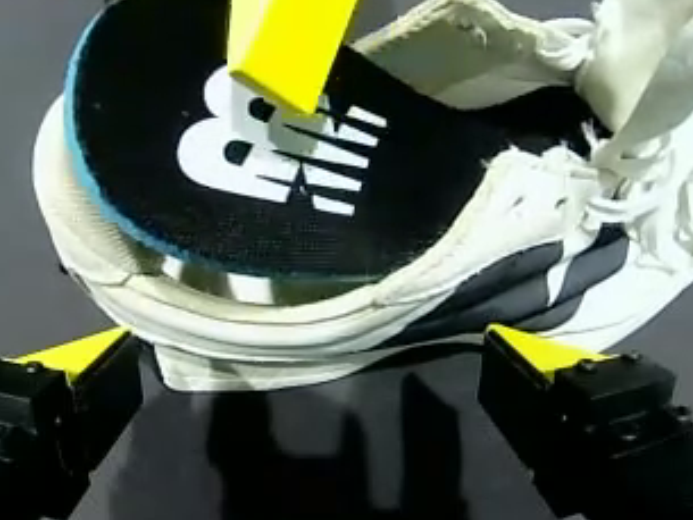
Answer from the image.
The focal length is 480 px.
<question>Point (1, 328) vs point (569, 364): is the first one farther from the camera?</question>
<answer>yes</answer>
<question>need distance point (410, 55) to point (507, 496)
Round it. Don't use digits.</question>
<answer>seventeen centimetres</answer>
<question>how far away is point (251, 393) from the camera in this shot
Round it. Don't use digits.</question>
<answer>nineteen centimetres</answer>
